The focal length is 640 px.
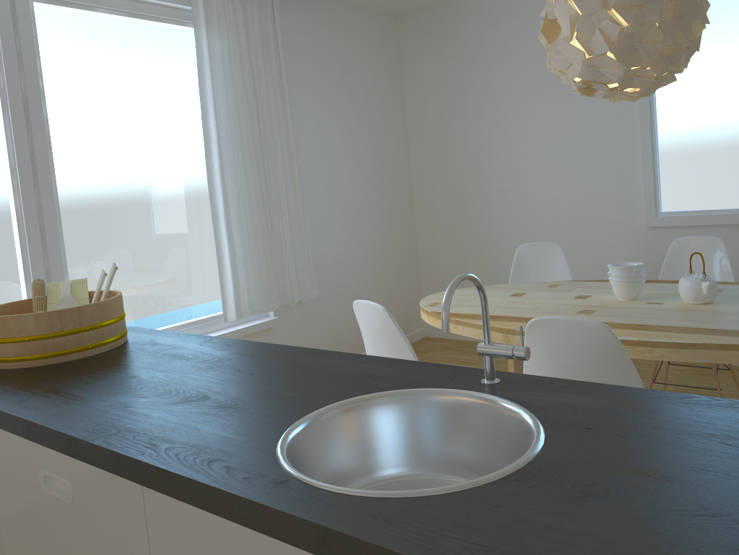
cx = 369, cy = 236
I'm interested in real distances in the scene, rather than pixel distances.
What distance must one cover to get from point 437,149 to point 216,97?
6.71 ft

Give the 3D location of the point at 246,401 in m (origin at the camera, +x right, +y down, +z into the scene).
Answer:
(-0.23, 0.31, 1.20)

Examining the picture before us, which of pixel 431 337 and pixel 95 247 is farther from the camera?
pixel 431 337

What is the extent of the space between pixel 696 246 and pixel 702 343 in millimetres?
1604

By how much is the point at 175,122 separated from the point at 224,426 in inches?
117

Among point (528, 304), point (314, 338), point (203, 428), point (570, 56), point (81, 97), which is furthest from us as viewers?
point (314, 338)

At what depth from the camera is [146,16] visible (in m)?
3.58

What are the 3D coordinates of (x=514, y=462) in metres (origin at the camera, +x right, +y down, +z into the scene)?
(0.19, 0.29, 0.83)

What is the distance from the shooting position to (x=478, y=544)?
0.67m

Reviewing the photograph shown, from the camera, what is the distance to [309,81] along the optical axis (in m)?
4.48

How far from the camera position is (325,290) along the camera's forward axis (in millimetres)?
4559

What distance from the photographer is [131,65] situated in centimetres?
352

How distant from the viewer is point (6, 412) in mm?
1272

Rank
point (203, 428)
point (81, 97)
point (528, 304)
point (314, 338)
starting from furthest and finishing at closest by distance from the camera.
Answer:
point (314, 338), point (81, 97), point (528, 304), point (203, 428)

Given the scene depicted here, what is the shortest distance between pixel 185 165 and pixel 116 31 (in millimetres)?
813

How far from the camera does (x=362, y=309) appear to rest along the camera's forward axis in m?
2.47

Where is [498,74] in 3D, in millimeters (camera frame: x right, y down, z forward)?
(972, -1229, 4822)

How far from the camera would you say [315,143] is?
4510 mm

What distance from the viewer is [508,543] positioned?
0.66 meters

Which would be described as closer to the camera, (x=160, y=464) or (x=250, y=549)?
(x=250, y=549)

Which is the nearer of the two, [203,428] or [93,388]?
[203,428]

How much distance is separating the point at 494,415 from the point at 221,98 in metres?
3.14

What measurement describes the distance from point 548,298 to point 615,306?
374mm
